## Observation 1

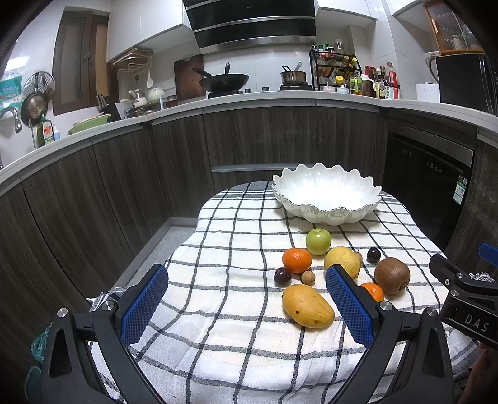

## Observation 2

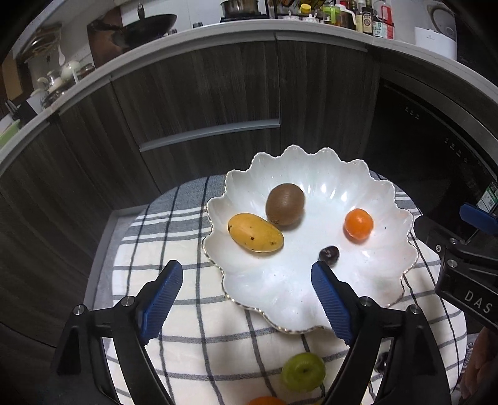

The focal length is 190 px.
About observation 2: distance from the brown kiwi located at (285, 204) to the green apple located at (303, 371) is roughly 20.9 cm
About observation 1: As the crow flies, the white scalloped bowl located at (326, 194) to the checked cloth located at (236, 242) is 30.9 cm.
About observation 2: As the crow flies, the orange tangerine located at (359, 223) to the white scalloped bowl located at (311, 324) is 15.1 cm.
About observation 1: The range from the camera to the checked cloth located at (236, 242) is 38.5 cm.
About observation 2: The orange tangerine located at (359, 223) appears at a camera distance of 23.2 cm.
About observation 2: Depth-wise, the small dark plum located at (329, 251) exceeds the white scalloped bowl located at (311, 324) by 6.4 cm.
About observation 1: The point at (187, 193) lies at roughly 118.3 cm from the camera.
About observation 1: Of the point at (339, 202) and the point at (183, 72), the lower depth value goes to the point at (339, 202).
